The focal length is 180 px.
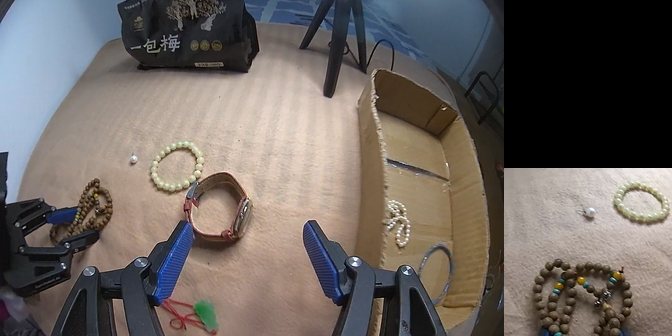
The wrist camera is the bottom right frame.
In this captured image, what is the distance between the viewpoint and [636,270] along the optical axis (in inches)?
5.42

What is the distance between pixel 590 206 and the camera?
0.172m

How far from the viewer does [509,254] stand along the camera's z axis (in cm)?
14.0

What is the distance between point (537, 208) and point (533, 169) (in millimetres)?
78

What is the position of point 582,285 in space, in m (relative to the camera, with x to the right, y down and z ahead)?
(-0.004, 0.023, 0.125)

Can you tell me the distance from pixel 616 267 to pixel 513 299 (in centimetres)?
8.1

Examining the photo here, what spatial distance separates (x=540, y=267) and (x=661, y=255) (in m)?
0.101

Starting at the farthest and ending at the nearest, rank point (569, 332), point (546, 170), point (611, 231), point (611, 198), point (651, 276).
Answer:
point (546, 170)
point (611, 198)
point (611, 231)
point (651, 276)
point (569, 332)

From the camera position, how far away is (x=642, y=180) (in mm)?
205

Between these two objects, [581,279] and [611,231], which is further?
[611,231]

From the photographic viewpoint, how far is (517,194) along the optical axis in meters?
0.181

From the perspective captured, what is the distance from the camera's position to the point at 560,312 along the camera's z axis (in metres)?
0.117

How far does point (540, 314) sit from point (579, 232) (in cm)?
7.6

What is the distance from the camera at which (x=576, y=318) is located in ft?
0.379

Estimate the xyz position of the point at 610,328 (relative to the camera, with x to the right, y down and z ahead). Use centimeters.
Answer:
(1.5, 4.8, 10.7)

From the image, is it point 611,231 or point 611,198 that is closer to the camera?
point 611,231

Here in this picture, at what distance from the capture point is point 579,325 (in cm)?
11.3

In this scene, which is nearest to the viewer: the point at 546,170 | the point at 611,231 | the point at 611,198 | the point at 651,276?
the point at 651,276

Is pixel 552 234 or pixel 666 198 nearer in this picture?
pixel 552 234

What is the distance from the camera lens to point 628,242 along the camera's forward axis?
0.496ft

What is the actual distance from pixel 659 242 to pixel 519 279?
0.401 ft

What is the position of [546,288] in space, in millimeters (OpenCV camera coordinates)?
(-30, 26, 125)

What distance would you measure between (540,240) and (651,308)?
0.104 m
